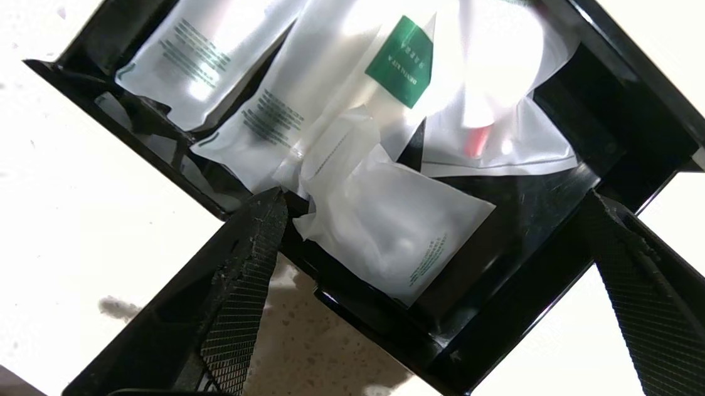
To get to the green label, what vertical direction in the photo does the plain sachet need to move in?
Up
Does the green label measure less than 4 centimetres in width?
Yes
